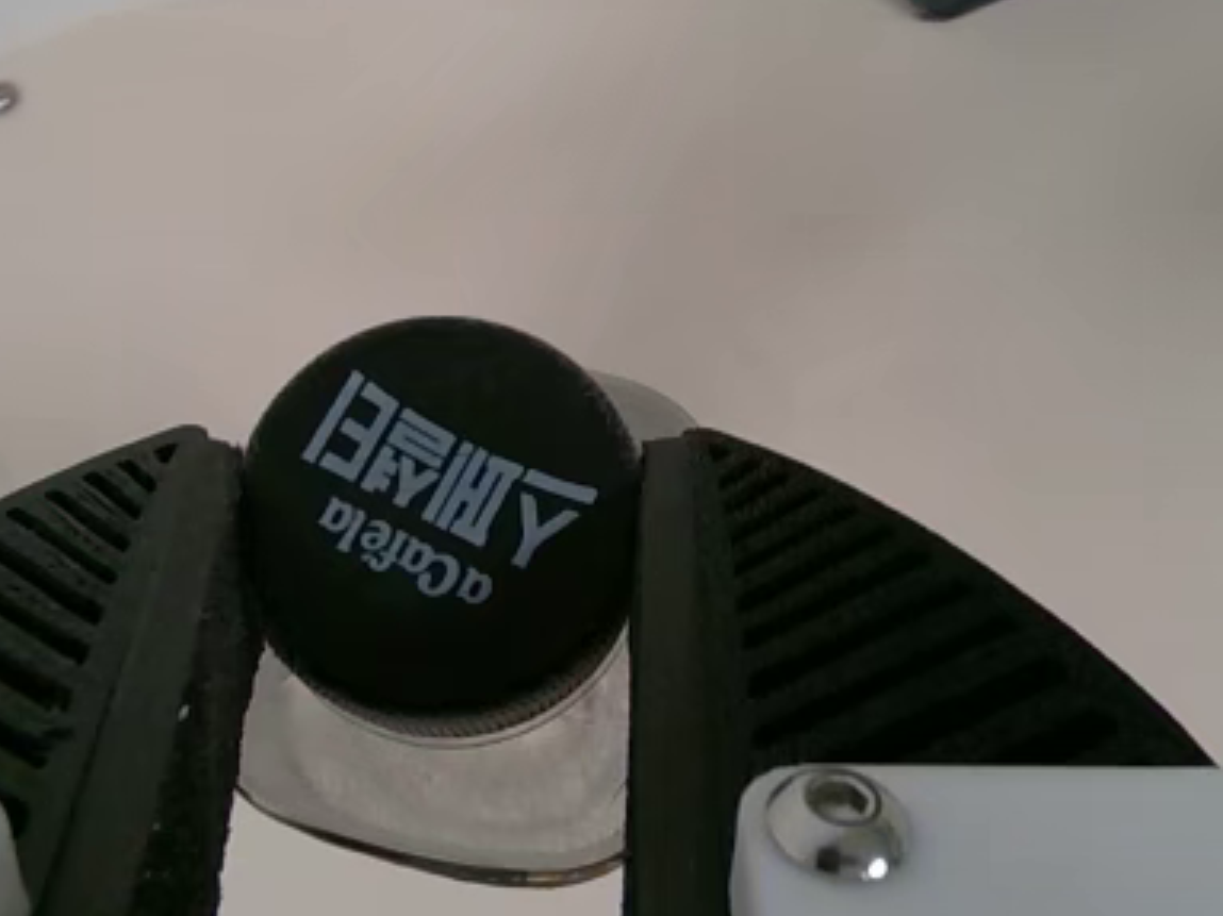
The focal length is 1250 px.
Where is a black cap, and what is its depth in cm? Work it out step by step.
Location: (442, 470)
Opposite edges: (440, 320), (440, 732)
Size in pixels = 732 − 320 = 412 px
Physical size ≈ 3.9 cm
Distance from the camera = focal length × physical size / size in pixels = 1250 × 3.9 / 412 = 11.8 cm
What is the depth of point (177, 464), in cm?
11.7
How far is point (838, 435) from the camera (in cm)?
38.9
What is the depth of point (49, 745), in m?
0.08
